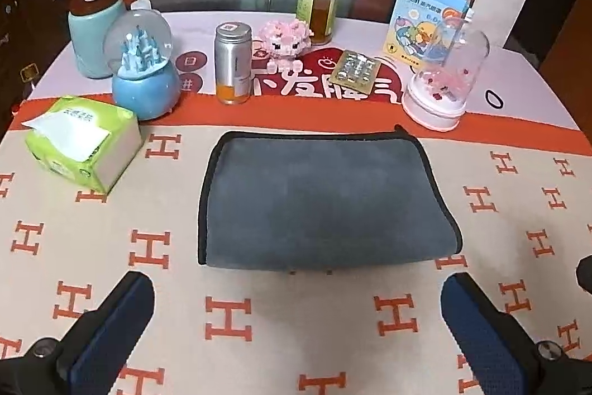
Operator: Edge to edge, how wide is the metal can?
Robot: ~2.0 inches
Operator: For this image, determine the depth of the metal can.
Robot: ~16.4 inches
